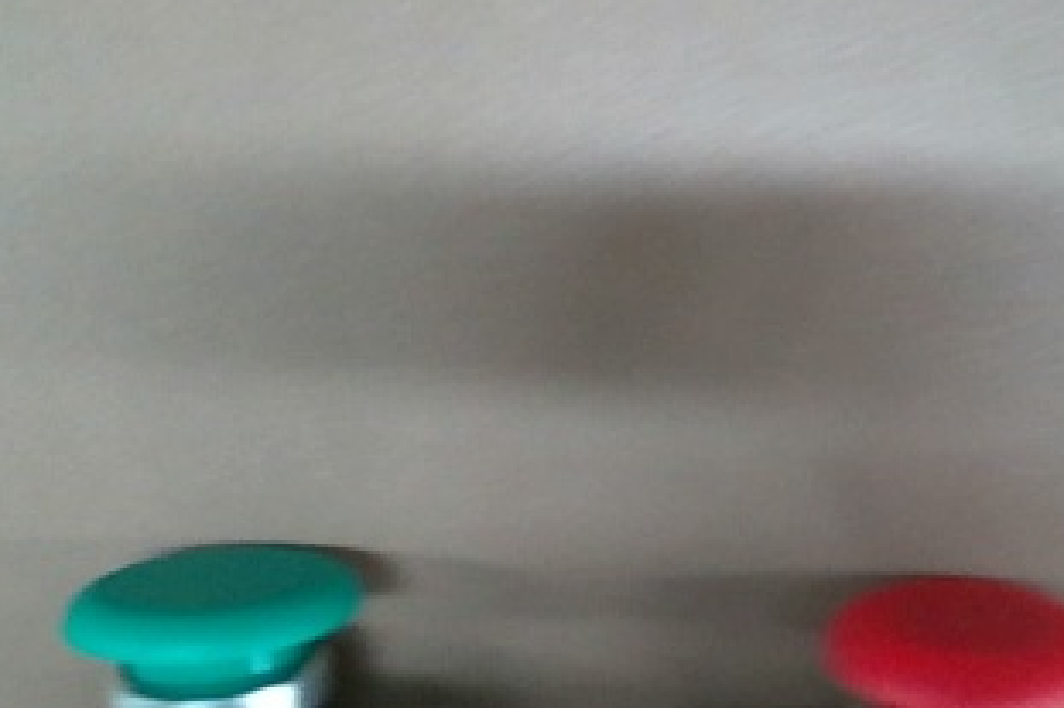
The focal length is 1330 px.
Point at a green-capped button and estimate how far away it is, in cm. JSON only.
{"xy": [213, 620], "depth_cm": 17.2}
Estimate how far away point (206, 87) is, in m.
0.191
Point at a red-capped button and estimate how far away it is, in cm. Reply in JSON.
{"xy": [966, 665], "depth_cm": 16.9}
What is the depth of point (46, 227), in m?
0.195
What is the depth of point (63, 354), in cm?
19.8
